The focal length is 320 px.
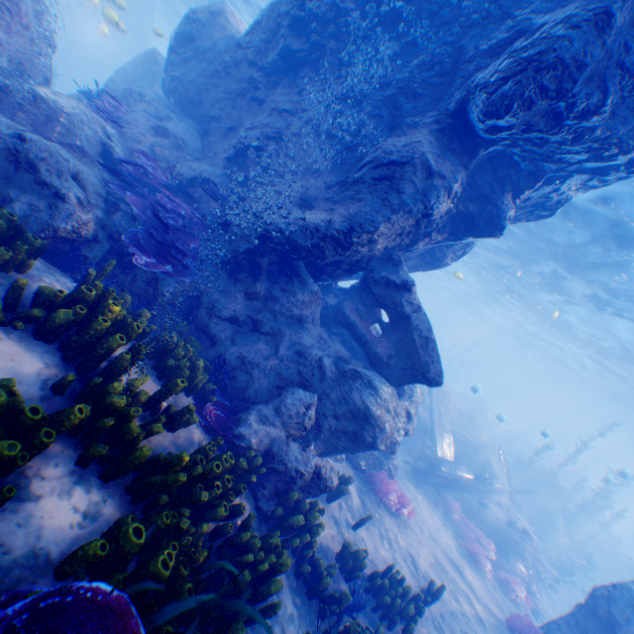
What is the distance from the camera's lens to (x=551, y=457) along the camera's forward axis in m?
33.9

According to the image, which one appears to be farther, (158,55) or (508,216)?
(158,55)

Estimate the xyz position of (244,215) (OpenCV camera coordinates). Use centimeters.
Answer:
(-167, -233, 729)

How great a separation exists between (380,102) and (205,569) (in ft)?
30.3

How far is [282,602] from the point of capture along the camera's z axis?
15.3 ft

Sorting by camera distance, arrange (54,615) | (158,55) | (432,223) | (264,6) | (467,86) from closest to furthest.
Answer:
1. (54,615)
2. (467,86)
3. (432,223)
4. (158,55)
5. (264,6)

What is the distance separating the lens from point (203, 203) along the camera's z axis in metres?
8.34

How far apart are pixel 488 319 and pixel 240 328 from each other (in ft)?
157

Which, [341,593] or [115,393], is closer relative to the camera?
[115,393]

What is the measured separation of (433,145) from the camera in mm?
6605

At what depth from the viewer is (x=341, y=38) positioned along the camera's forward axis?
790cm

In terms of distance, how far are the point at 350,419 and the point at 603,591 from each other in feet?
28.4

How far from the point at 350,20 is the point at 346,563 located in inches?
479

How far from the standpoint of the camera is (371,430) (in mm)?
7027

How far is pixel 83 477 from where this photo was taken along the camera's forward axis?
311cm

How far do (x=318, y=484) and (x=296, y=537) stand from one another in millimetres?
962

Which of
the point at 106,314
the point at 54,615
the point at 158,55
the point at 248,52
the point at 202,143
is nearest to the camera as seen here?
the point at 54,615

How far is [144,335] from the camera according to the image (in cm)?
513

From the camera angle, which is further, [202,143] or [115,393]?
[202,143]

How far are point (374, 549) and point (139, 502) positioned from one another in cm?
639

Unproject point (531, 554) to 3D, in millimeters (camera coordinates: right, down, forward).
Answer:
(10619, 11747, 15695)

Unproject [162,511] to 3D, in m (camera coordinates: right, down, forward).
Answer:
(-1.54, 1.94, 3.17)

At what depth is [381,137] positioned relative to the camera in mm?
7543
